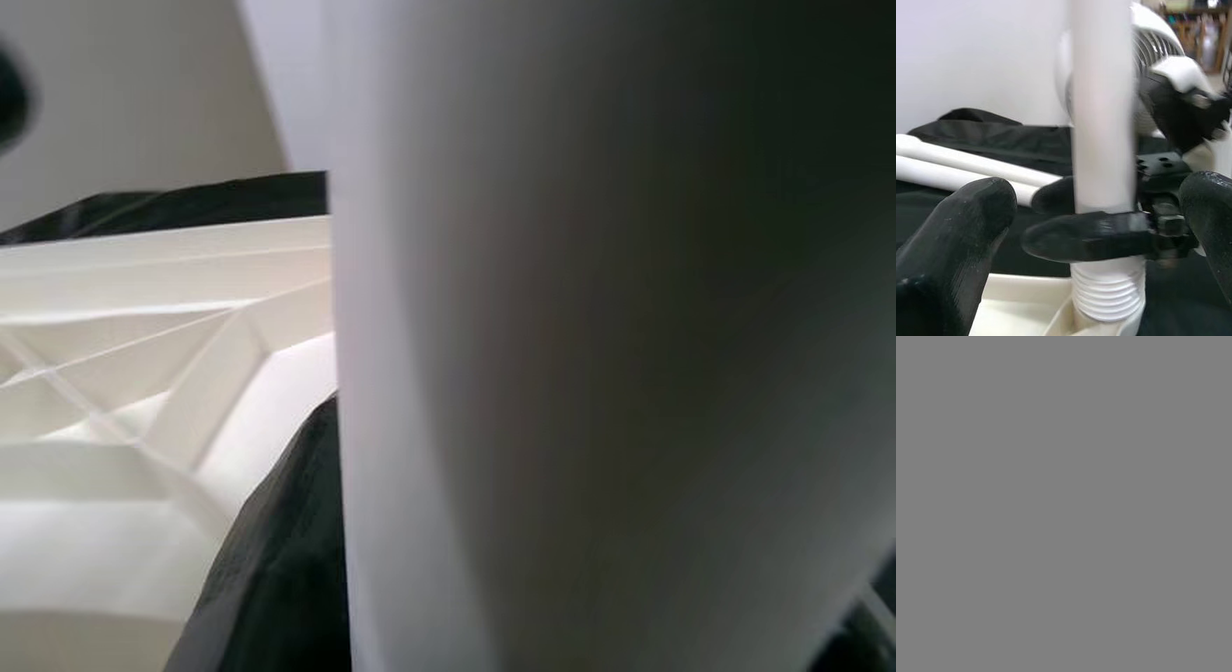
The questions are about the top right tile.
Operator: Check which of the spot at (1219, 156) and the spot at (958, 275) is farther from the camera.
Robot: Comparing the spot at (1219, 156) with the spot at (958, 275), the object at greater depth is the spot at (1219, 156).
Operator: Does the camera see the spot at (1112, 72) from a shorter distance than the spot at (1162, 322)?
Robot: yes
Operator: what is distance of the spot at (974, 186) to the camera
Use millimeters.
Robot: The distance between the lens and the spot at (974, 186) is 87 millimetres.
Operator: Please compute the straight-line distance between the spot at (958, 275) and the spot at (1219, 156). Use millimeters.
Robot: The spot at (958, 275) and the spot at (1219, 156) are 150 millimetres apart.
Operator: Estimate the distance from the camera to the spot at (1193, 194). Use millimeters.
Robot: The spot at (1193, 194) appears at a camera distance of 90 millimetres.
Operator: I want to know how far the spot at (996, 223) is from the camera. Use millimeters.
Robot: Measured from the camera, the spot at (996, 223) is 84 millimetres away.
